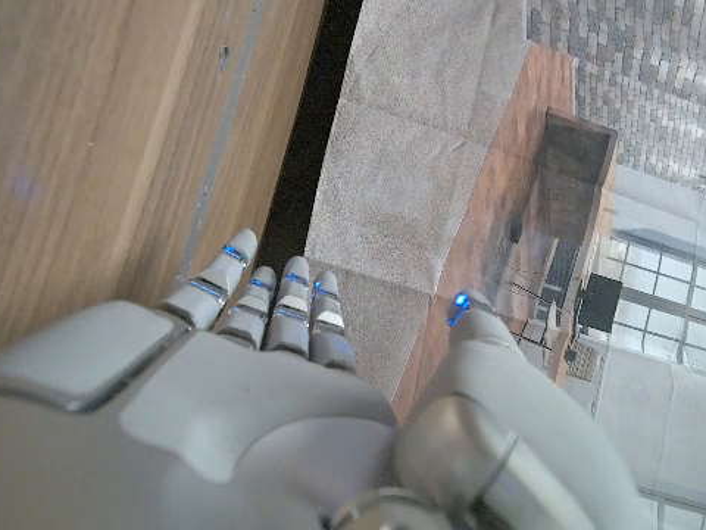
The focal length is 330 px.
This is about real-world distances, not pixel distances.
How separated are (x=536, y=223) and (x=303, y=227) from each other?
1.144 feet

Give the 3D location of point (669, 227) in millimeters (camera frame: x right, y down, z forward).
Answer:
(498, -54, 519)

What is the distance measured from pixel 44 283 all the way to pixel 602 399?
641mm

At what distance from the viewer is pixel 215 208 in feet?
0.896

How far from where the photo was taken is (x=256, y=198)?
395 millimetres

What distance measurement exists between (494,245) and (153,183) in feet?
1.456

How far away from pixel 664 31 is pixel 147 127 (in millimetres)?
764

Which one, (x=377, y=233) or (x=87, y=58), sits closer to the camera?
(x=87, y=58)

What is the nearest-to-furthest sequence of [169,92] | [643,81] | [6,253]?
[6,253], [169,92], [643,81]

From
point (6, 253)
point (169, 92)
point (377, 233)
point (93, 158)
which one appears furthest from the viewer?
point (377, 233)

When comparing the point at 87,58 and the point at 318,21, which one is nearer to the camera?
the point at 87,58

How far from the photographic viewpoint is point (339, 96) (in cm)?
49.3

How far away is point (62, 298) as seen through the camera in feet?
0.430

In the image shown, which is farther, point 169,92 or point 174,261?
point 174,261

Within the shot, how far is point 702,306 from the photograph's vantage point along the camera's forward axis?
517 millimetres

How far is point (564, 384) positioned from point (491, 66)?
1.486 feet

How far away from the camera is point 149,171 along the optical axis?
0.169 metres

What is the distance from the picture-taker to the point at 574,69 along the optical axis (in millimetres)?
516

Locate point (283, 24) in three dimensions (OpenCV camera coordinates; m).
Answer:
(-0.070, -0.222, 0.331)

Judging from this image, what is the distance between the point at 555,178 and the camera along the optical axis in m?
0.502

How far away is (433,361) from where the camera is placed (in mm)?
465

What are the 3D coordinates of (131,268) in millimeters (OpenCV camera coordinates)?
(-119, 2, 174)

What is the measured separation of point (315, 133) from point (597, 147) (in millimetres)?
436
